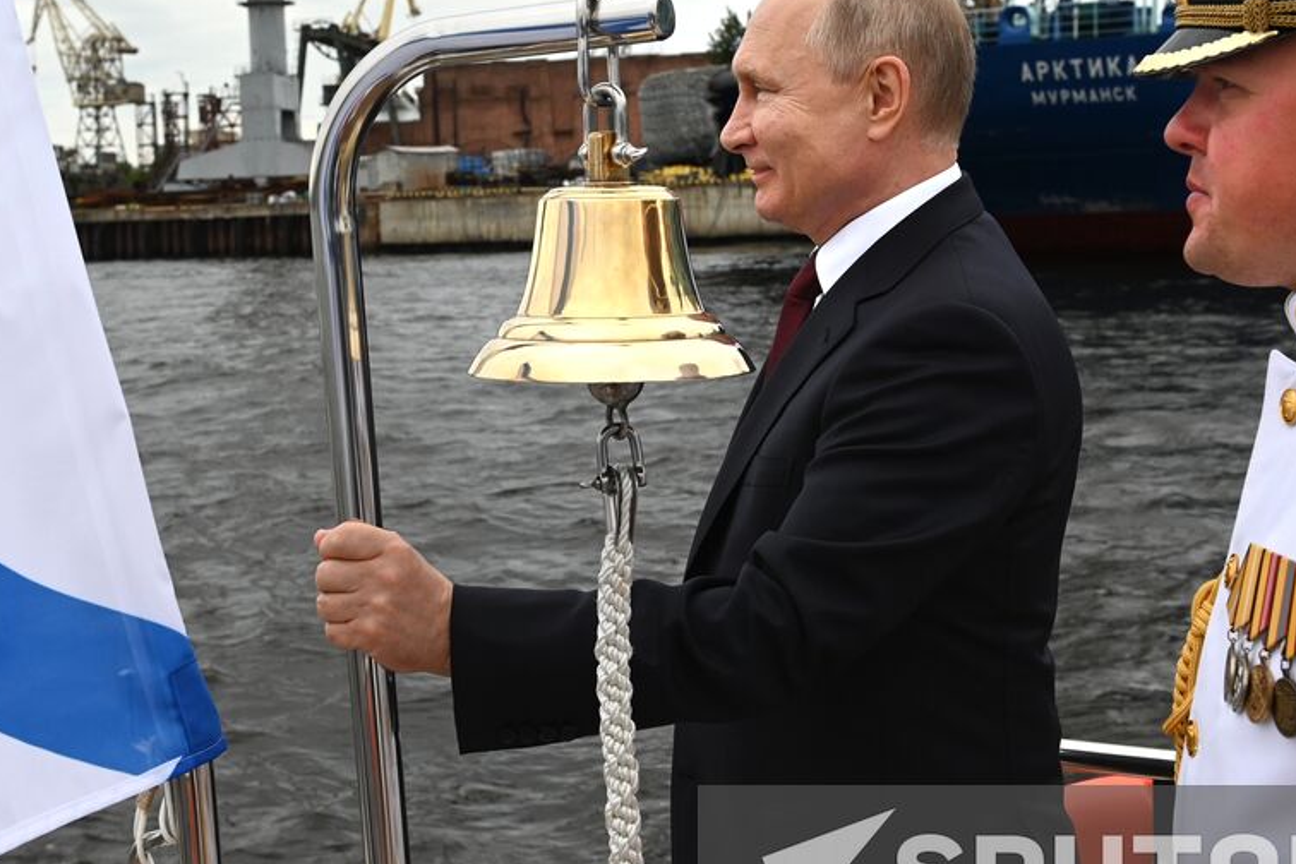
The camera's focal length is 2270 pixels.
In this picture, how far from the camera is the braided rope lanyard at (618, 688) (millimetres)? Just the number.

1530

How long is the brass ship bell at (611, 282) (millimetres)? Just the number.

211

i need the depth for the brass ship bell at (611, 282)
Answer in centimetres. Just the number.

159.3

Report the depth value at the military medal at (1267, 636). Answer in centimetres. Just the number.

133.2

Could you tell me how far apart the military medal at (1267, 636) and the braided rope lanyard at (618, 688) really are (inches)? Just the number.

17.1

